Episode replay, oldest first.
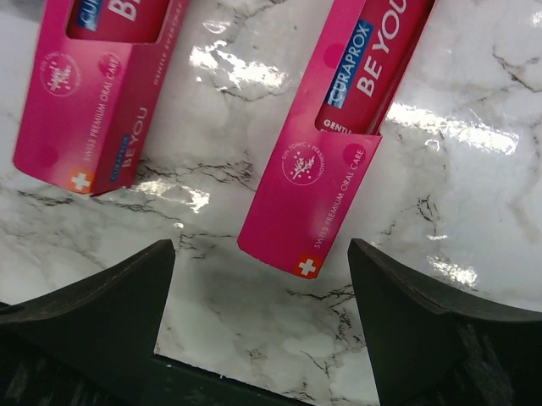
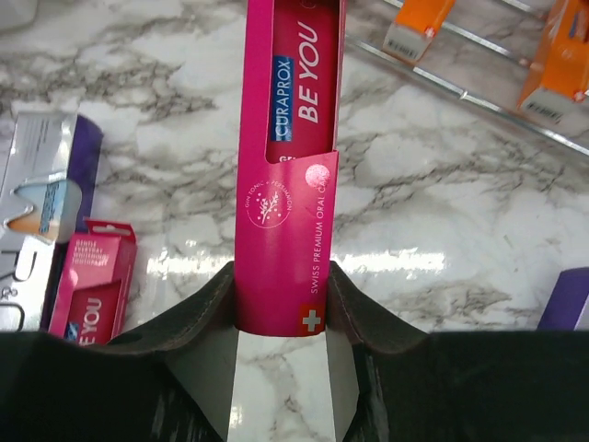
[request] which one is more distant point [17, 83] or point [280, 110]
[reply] point [17, 83]
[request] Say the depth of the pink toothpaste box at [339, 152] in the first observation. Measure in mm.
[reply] 122
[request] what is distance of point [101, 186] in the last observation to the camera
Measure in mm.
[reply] 311
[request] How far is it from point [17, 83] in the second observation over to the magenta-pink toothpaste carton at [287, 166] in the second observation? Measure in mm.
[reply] 345
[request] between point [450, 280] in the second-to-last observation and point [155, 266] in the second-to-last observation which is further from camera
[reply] point [450, 280] in the second-to-last observation
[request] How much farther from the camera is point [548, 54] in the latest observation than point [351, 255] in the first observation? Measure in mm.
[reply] 141
